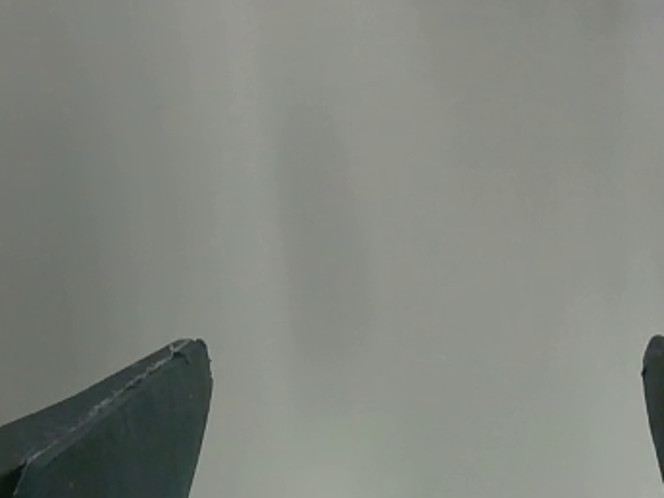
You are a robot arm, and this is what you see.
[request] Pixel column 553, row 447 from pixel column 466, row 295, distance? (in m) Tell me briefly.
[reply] Somewhere around 0.087 m.
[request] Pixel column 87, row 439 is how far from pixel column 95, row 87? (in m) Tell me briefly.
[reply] roughly 0.250 m
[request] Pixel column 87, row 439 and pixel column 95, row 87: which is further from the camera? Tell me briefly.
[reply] Pixel column 95, row 87 is deeper.
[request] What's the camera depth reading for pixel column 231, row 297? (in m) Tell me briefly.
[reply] Looks like 0.329 m.
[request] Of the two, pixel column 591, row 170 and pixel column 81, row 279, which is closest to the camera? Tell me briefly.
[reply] Going with pixel column 81, row 279.
